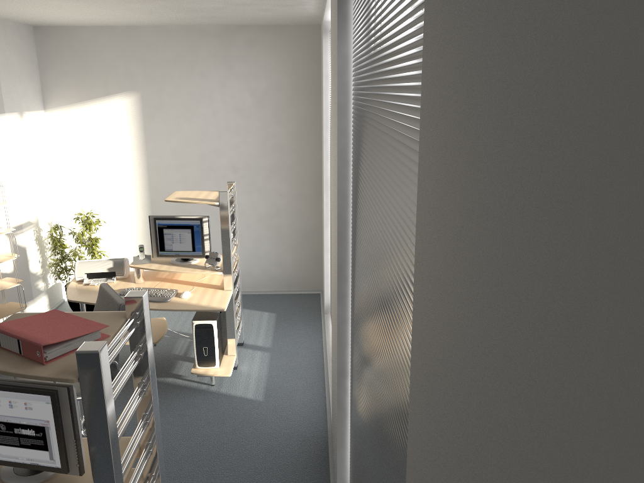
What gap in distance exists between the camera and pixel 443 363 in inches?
21.1

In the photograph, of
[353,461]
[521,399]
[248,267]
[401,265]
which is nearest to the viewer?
[521,399]

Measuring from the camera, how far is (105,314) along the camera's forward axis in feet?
7.32

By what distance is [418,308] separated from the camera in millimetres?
661

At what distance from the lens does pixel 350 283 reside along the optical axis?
2808 mm

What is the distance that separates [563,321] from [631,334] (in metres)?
0.06

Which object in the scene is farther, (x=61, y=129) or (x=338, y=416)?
(x=61, y=129)

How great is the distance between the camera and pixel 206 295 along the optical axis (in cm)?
451

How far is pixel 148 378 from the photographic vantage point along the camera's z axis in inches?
89.1

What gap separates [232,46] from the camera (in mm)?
5898

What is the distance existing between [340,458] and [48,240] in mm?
4485

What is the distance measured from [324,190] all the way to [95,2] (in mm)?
2535

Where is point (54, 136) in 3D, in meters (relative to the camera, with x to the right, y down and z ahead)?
(-2.93, -1.15, 6.10)

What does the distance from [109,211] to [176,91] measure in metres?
1.57

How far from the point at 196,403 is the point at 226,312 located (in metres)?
0.77

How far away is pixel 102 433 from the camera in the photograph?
1793 mm

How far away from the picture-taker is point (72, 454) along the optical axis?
2085 mm

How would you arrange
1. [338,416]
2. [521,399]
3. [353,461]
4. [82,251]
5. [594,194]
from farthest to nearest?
1. [82,251]
2. [338,416]
3. [353,461]
4. [521,399]
5. [594,194]

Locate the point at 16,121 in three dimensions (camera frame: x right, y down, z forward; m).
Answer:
(-2.99, -1.17, 5.45)

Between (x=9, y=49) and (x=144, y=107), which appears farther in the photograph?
(x=144, y=107)

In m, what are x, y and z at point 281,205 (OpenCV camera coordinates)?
(-0.46, -0.41, 6.36)

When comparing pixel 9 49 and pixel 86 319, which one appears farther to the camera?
pixel 9 49

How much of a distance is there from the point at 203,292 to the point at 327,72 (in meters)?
2.35
